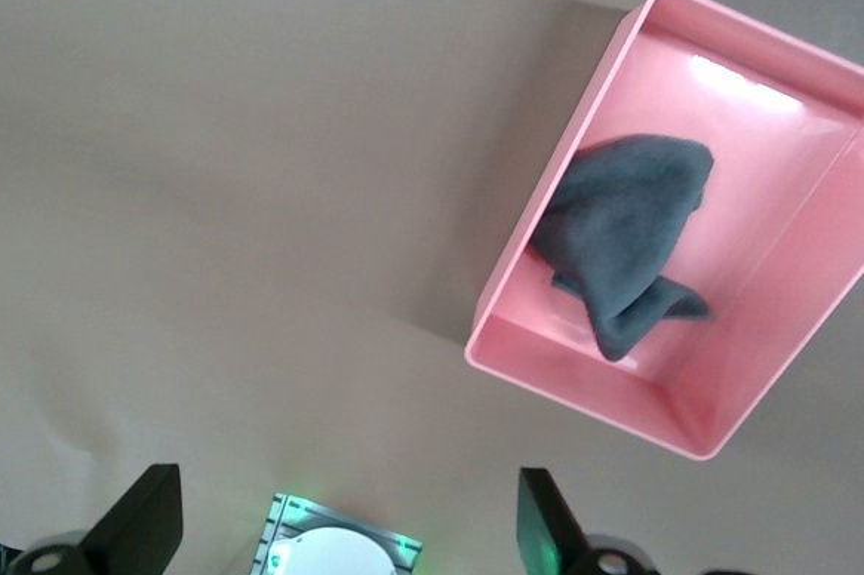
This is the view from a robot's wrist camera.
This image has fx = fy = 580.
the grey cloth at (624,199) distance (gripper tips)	422 millimetres.
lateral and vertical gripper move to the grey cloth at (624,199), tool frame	218 millimetres to the right; 84 millimetres up.
